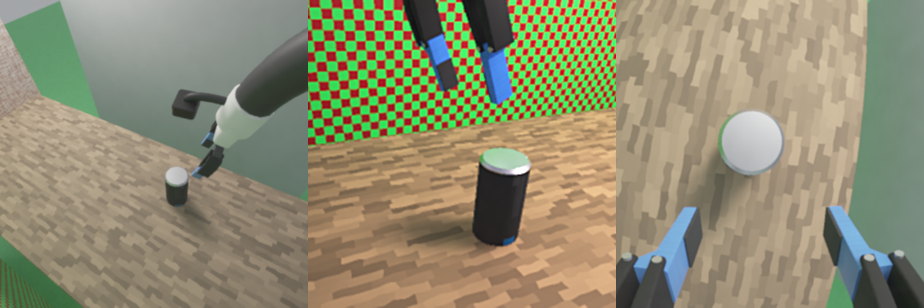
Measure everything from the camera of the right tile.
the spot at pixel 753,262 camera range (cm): 36.3
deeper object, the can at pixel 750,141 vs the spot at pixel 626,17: spot at pixel 626,17
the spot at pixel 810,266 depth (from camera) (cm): 37.7
